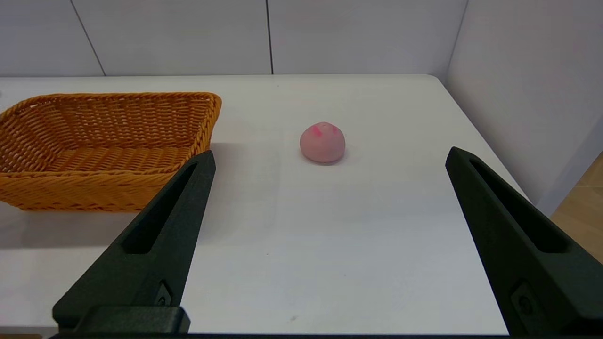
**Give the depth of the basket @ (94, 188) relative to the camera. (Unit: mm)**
304 mm.

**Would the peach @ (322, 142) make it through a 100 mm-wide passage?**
Yes.

